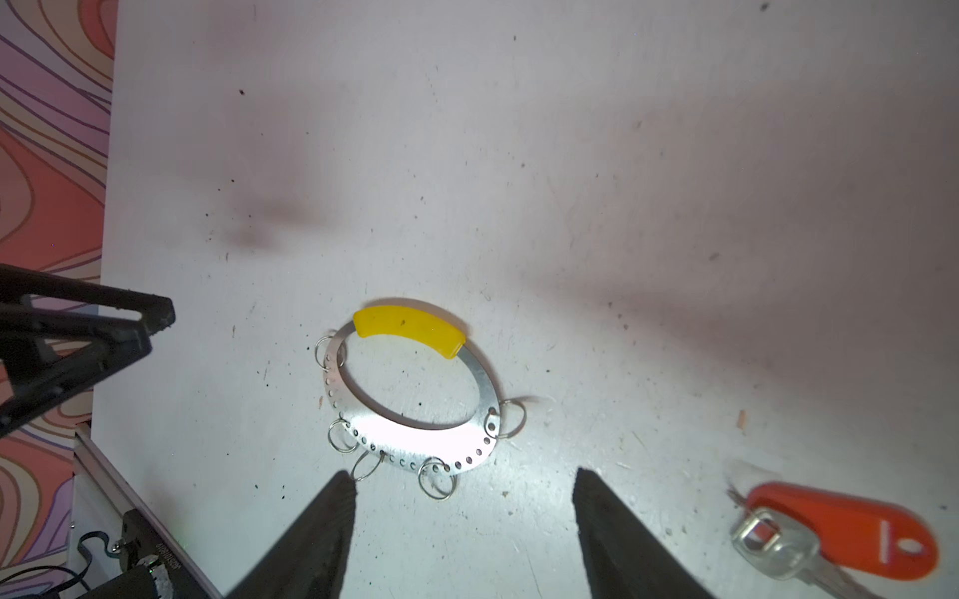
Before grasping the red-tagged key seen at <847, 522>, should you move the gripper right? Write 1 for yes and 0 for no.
1
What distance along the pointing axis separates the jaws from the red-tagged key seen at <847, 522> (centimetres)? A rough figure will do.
1 cm
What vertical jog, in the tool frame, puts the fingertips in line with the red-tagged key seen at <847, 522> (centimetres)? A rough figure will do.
down: 3 cm
